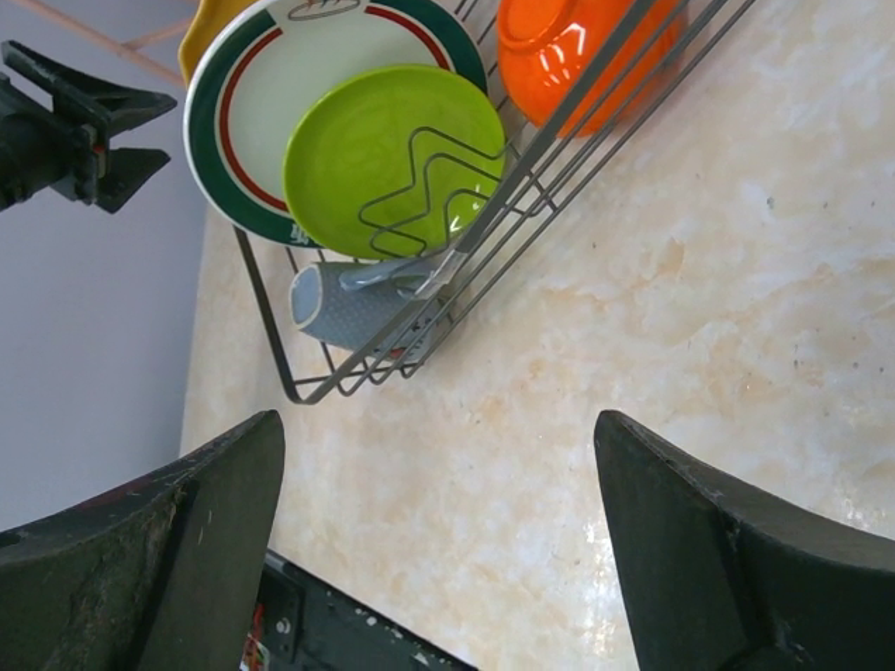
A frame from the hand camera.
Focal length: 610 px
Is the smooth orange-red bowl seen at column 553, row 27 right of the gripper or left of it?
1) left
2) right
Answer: 2) right
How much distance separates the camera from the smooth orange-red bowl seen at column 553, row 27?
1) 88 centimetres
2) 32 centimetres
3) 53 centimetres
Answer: 2) 32 centimetres
